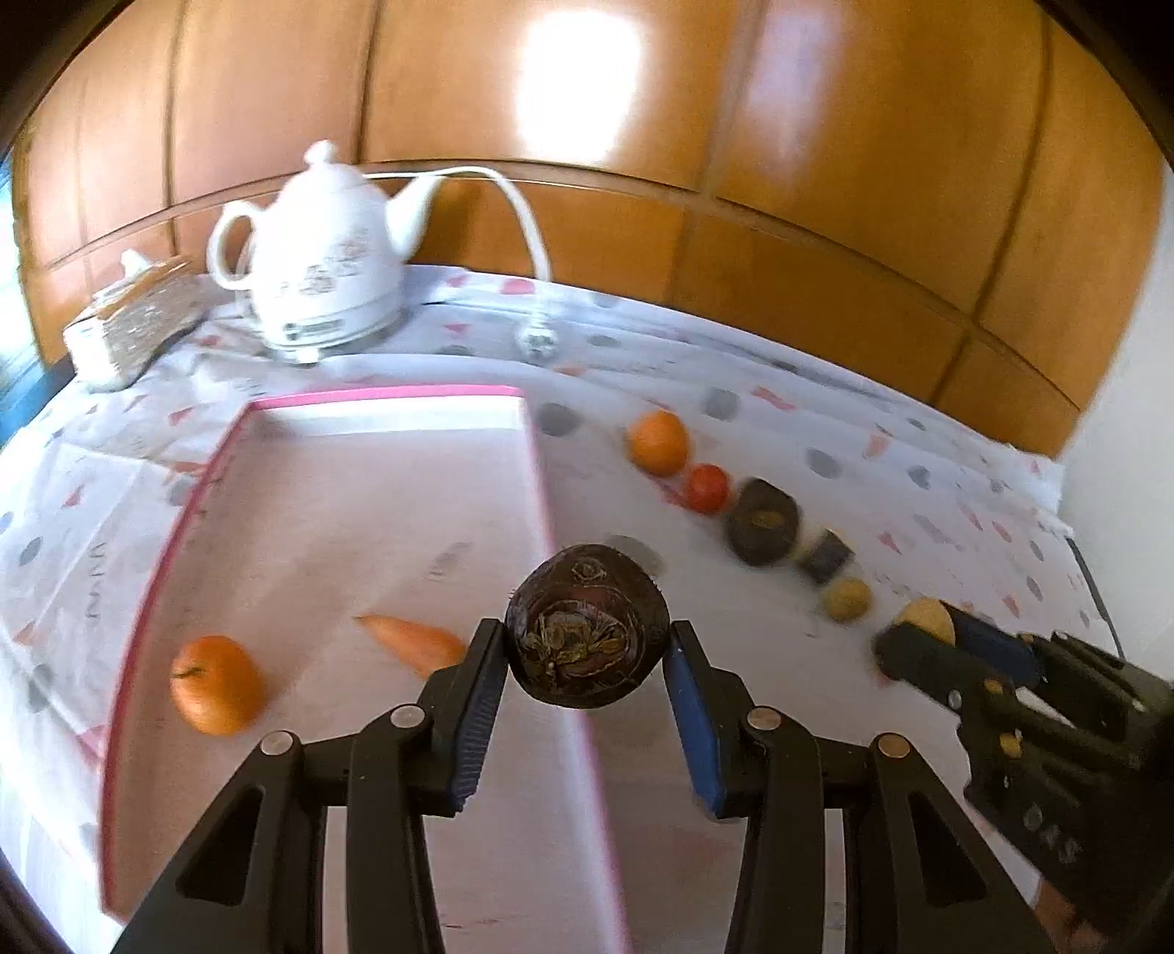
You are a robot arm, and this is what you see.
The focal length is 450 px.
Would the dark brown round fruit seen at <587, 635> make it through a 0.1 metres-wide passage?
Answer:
Yes.
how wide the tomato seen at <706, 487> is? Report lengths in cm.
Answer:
Around 2.9 centimetres across.
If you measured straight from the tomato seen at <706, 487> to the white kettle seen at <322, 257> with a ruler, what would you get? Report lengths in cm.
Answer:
About 33.4 centimetres.
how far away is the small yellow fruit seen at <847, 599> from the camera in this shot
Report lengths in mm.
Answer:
I'd estimate 217 millimetres.
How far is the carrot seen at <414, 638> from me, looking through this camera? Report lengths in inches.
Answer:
That's 6.2 inches.
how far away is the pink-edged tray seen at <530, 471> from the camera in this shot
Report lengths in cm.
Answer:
Roughly 22.3 centimetres from the viewpoint.
